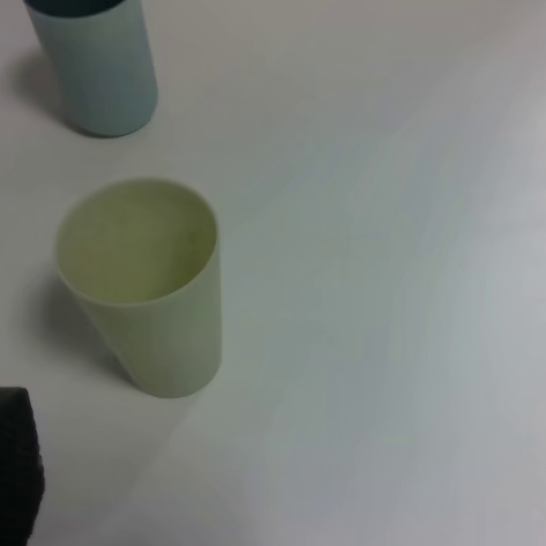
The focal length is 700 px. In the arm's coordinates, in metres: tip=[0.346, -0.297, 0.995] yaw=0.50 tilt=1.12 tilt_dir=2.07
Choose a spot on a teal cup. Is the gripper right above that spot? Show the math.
Teal cup: at (91, 55)
Going straight down, the gripper lands: below the picture
Offset right in the picture: about -0.132 m
Offset up in the picture: about 0.340 m
Picture right, in the arm's axes = (cos(yaw), sin(yaw)) = (cos(0.50), sin(0.50)) = (0.878, 0.479)
Picture up, in the arm's axes = (-sin(yaw), cos(yaw)) = (-0.479, 0.878)
Move = offset right * picture right + offset up * picture up = -0.132 * (0.878, 0.479) + 0.340 * (-0.479, 0.878) = (-0.279, 0.235) m
New position = tip + move = (0.346, -0.297) + (-0.279, 0.235) = (0.067, -0.062) m
Length of the move = sqrt((-0.279)^2 + 0.235^2) = 0.365 m
Lined up (within 0.02 m)? 0.365 >= 0.02, so no
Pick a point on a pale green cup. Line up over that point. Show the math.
Pale green cup: at (144, 286)
Going straight down, the gripper lands: below the picture
Offset right in the picture: about -0.087 m
Offset up in the picture: about 0.192 m
Picture right, in the arm's axes = (cos(yaw), sin(yaw)) = (cos(0.50), sin(0.50)) = (0.878, 0.479)
Picture up, in the arm's axes = (-sin(yaw), cos(yaw)) = (-0.479, 0.878)
Move = offset right * picture right + offset up * picture up = -0.087 * (0.878, 0.479) + 0.192 * (-0.479, 0.878) = (-0.168, 0.127) m
New position = tip + move = (0.346, -0.297) + (-0.168, 0.127) = (0.178, -0.170) m
Length of the move = sqrt((-0.168)^2 + 0.127^2) = 0.211 m
Already lined up (within 0.02 m)? 0.211 >= 0.02, so no
